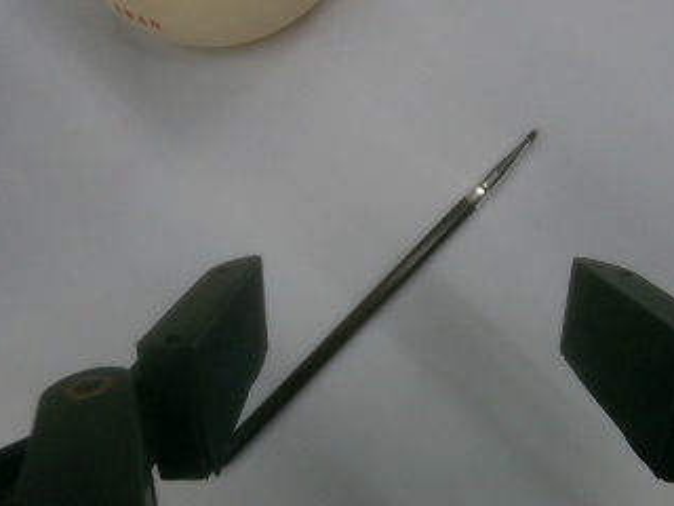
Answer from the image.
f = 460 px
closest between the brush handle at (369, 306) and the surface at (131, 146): The brush handle at (369, 306).
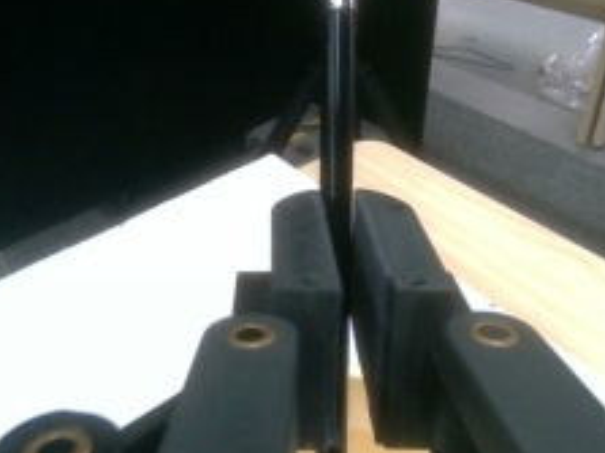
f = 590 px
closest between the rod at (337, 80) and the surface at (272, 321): The surface at (272, 321).
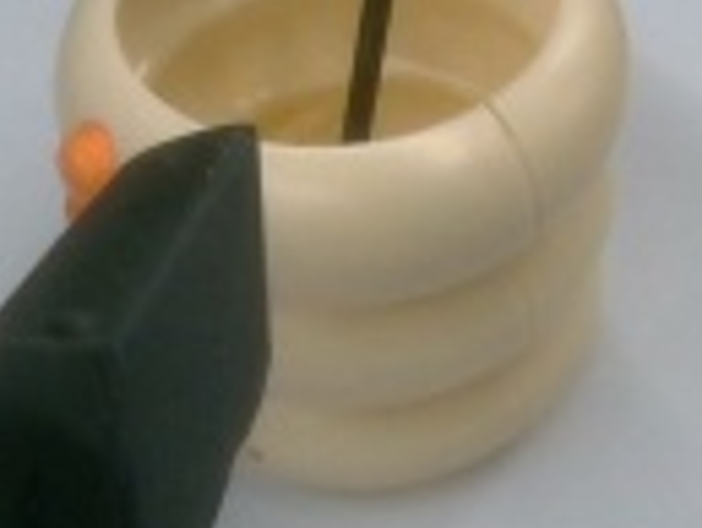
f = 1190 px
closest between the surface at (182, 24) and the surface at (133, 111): The surface at (133, 111).
